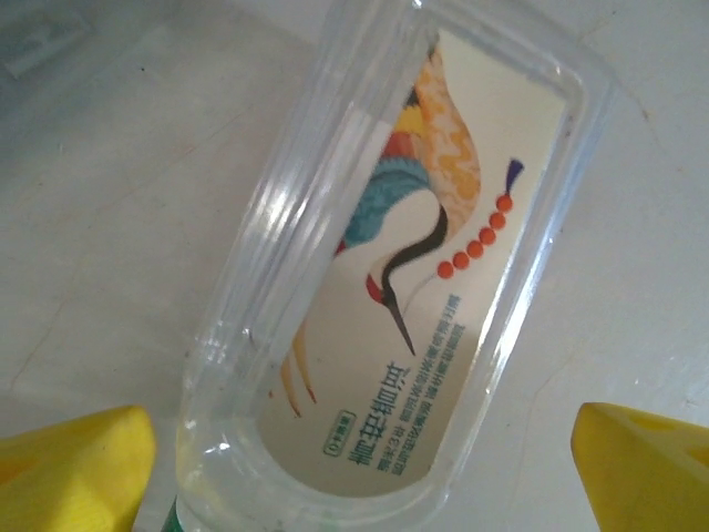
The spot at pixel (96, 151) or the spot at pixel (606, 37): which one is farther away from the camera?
The spot at pixel (606, 37)
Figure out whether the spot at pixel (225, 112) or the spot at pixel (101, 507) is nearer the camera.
The spot at pixel (101, 507)
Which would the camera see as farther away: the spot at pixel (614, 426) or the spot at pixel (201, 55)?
The spot at pixel (201, 55)
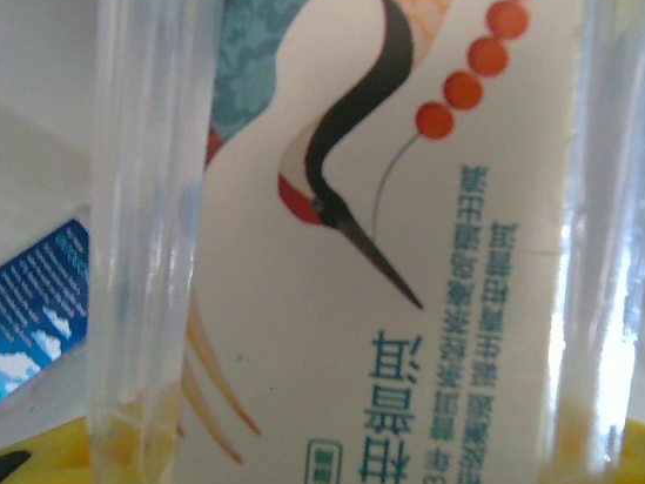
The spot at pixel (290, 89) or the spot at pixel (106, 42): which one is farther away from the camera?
The spot at pixel (106, 42)
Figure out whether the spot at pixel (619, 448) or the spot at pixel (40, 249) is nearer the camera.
The spot at pixel (619, 448)
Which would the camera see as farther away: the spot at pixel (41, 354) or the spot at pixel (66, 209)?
The spot at pixel (66, 209)
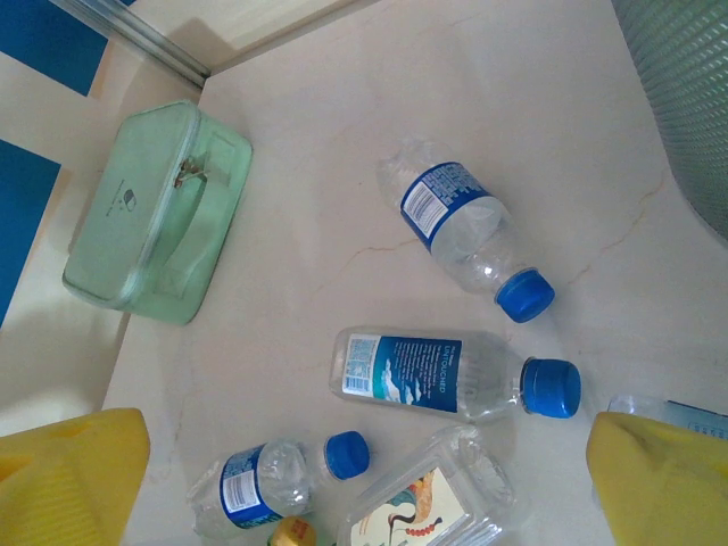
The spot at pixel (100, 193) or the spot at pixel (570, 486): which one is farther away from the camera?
The spot at pixel (100, 193)
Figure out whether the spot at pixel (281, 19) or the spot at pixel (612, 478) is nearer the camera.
The spot at pixel (612, 478)
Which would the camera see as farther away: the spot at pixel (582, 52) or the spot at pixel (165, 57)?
The spot at pixel (165, 57)
